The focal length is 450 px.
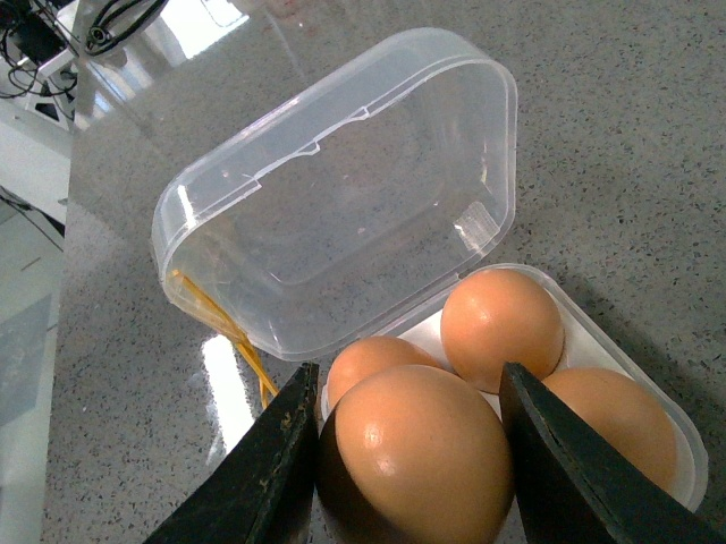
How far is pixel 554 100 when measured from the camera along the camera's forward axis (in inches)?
10.89

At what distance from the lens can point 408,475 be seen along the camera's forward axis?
7.7 centimetres

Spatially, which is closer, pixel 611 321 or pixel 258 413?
pixel 611 321

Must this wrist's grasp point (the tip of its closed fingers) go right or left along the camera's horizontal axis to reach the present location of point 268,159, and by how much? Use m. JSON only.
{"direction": "left", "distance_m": 0.030}

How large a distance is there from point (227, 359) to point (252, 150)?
0.595 feet

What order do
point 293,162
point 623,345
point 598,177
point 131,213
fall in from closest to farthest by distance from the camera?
point 293,162
point 623,345
point 598,177
point 131,213

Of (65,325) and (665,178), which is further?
(65,325)

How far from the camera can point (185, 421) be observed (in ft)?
0.813

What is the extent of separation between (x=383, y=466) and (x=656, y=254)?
0.578 feet

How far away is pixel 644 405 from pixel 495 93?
0.091m

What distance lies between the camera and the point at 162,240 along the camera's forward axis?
0.109 m

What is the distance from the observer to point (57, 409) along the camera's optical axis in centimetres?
29.5

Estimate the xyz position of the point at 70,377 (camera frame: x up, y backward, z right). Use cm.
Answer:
(-6.9, -30.8, -20.2)

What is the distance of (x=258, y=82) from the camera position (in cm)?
45.9

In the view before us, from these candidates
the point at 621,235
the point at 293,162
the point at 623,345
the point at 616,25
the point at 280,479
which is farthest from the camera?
the point at 616,25

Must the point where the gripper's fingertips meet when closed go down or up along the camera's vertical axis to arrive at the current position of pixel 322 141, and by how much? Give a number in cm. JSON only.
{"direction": "up", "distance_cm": 5.4}

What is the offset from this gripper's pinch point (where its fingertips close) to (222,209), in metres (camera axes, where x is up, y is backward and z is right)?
(0.038, -0.003, -0.040)

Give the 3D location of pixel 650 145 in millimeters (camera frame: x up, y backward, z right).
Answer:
(68, -230, 147)

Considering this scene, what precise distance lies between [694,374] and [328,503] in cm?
15.1

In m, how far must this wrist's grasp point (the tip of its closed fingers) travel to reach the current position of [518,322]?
0.064

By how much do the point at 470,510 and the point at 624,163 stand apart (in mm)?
216

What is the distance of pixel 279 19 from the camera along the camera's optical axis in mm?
536

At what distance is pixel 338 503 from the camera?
82 millimetres

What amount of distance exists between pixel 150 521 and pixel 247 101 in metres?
0.368

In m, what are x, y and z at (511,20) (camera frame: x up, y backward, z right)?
(0.199, -0.346, 0.114)

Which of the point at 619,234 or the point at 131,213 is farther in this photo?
the point at 131,213

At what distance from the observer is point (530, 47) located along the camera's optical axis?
0.318 meters
